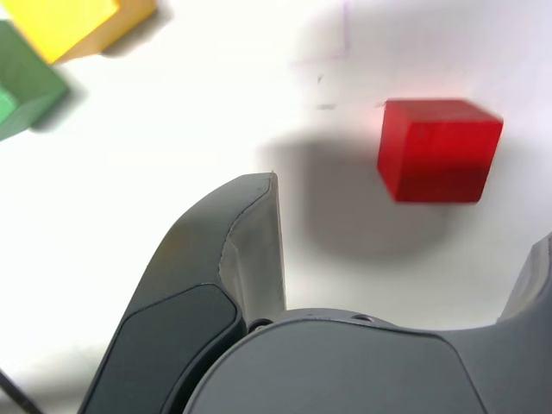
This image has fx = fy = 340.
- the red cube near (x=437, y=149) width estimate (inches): 2.1
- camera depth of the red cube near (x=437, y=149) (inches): 5.7
